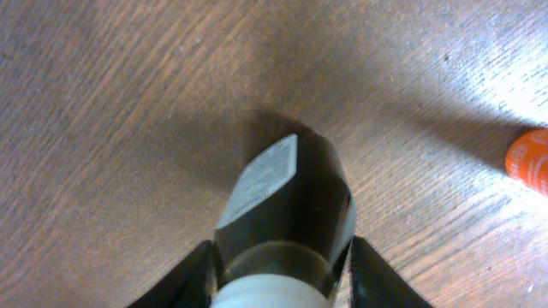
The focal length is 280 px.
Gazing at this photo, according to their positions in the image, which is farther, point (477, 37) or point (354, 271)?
point (477, 37)

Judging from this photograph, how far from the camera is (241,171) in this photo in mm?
151

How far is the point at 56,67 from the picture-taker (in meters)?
0.14

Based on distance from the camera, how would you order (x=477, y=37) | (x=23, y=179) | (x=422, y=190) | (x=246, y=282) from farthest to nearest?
(x=23, y=179) > (x=422, y=190) > (x=477, y=37) > (x=246, y=282)

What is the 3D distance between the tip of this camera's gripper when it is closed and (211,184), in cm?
7.1

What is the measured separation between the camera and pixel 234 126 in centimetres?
14.2

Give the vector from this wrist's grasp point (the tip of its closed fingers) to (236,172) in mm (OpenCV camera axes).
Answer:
(-19, -24, 57)

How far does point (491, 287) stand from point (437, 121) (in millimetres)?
112

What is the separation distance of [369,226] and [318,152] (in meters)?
0.07

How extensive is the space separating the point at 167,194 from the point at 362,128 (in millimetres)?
114

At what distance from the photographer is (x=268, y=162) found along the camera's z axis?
0.396 feet

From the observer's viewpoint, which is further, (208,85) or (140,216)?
(140,216)

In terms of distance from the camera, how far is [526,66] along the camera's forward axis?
12.1 cm

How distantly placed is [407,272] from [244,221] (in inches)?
5.09

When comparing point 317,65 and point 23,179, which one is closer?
point 317,65

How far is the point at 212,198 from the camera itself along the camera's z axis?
6.25 inches

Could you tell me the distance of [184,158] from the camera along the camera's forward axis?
0.497ft

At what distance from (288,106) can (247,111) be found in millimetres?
21

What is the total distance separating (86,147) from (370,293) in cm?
16.0

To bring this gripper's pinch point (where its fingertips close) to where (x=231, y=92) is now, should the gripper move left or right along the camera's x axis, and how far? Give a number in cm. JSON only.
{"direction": "left", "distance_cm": 1.9}

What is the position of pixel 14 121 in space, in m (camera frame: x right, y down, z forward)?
(-0.144, -0.018, 0.154)

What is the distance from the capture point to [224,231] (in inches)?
3.53

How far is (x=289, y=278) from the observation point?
61 mm

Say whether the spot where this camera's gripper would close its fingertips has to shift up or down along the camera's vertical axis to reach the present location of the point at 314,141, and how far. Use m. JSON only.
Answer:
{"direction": "up", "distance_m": 0.040}

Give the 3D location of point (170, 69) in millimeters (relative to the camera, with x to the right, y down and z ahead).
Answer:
(-49, -41, 136)

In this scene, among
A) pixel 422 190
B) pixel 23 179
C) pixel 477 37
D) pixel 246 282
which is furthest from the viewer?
pixel 23 179

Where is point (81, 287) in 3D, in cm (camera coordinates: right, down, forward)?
(-13.4, 9.6, 19.5)
